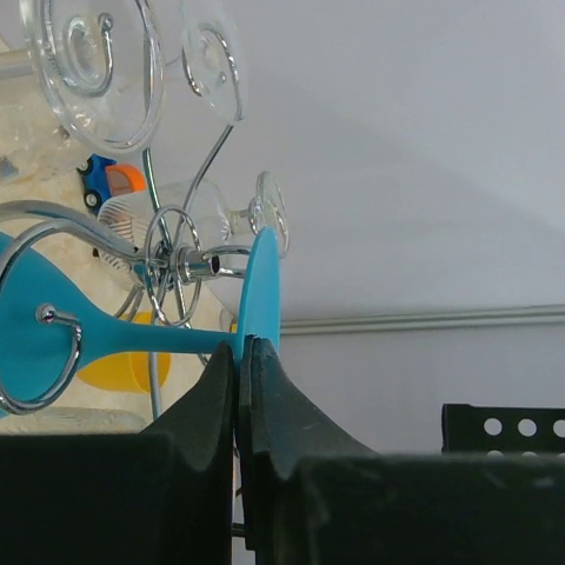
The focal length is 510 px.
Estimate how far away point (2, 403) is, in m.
0.132
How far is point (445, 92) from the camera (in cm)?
59.6
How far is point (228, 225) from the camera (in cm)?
31.1
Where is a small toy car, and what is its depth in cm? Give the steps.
Position in the image: (111, 179)
Edge pixels: (84, 189), (130, 165)
Apparent size = √((130 − 84)² + (189 − 165)²) = 52 px
True size ≈ 7.1 cm
Distance = focal length × true size ÷ apparent size = 510 × 7.1 ÷ 52 = 69.6 cm
